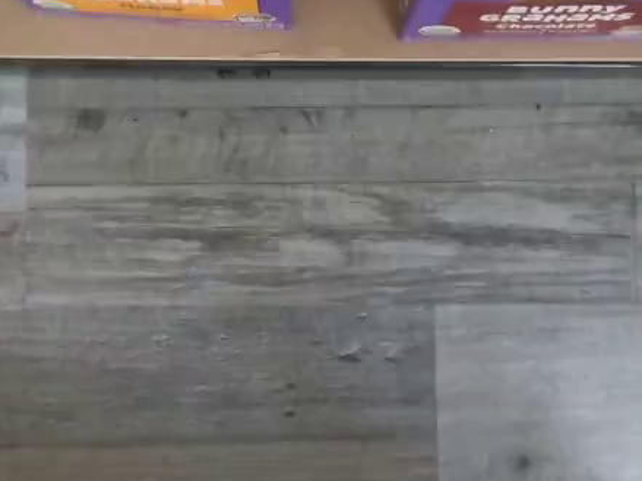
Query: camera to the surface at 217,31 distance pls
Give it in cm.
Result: 47 centimetres
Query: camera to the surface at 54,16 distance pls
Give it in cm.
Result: 47 centimetres
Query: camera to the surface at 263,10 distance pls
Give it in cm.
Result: 44 centimetres
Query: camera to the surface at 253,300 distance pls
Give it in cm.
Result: 54 centimetres
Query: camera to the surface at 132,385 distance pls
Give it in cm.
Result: 53 centimetres
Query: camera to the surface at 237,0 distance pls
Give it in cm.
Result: 42 centimetres
